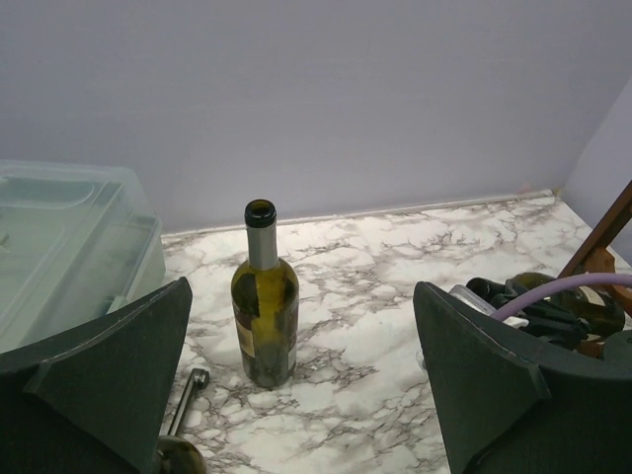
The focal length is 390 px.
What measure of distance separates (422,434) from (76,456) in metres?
0.50

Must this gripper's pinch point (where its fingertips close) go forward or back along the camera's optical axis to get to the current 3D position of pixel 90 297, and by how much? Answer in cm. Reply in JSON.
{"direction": "forward", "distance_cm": 27.3}

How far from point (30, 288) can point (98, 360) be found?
0.36 meters

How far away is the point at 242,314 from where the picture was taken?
0.41m

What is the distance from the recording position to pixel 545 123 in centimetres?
76.9

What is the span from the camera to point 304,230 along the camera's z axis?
754mm

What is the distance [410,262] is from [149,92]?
50.9 centimetres

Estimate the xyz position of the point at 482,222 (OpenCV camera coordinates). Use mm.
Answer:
(340, -40, 803)

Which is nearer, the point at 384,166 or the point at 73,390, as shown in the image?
the point at 73,390

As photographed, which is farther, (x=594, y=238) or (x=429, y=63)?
(x=429, y=63)

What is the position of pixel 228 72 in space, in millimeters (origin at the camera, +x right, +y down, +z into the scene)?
(-132, -247, 562)

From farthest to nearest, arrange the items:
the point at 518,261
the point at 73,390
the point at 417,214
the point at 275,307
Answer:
the point at 417,214
the point at 518,261
the point at 275,307
the point at 73,390

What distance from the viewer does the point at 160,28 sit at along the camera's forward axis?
19.81 inches

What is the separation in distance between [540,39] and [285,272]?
0.59 metres

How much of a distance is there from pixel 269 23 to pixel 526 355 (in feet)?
1.86

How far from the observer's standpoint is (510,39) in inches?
24.65

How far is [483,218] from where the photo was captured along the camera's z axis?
814mm

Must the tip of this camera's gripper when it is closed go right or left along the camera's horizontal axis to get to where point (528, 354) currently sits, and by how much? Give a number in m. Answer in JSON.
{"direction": "right", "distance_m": 0.050}

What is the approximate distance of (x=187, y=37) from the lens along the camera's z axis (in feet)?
1.70

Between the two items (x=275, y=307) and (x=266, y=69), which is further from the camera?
(x=266, y=69)

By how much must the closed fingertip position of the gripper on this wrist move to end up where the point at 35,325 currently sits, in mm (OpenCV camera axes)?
(-252, 57, 200)

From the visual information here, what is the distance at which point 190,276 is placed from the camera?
25.83 inches

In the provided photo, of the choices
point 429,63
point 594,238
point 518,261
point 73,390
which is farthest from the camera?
point 518,261

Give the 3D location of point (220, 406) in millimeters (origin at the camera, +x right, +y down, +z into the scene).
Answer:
(-129, 216, 505)

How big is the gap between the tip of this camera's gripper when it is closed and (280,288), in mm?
257

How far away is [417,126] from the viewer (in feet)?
2.30

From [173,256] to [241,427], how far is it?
1.086 feet
